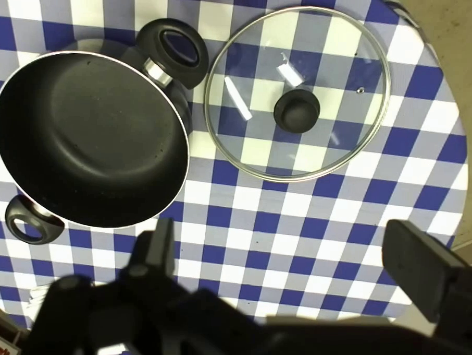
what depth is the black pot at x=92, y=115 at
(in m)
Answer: approx. 0.563 meters
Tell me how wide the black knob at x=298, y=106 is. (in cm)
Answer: approx. 5.8 centimeters
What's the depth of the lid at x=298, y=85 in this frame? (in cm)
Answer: approx. 51.5 centimeters
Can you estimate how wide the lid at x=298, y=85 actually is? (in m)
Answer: approx. 0.248 meters
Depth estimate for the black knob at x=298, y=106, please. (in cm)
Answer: approx. 47.9 centimeters
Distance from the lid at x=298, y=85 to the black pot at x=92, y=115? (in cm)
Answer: approx. 29.8 centimeters
